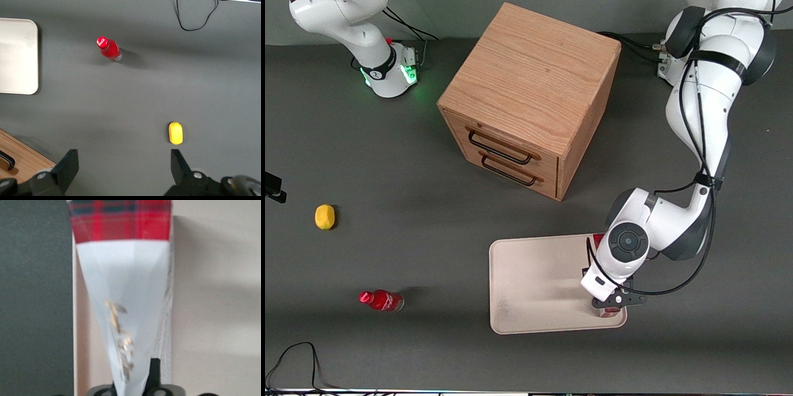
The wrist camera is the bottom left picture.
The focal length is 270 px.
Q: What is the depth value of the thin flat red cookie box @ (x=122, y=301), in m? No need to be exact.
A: 0.11
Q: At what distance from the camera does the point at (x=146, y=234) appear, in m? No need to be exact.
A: 0.11
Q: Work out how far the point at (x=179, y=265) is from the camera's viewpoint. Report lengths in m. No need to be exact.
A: 0.21
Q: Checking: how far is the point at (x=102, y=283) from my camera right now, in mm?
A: 109
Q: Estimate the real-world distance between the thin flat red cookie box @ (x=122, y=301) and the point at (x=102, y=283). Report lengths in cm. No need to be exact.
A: 1
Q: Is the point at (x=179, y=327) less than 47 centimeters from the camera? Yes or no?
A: Yes.
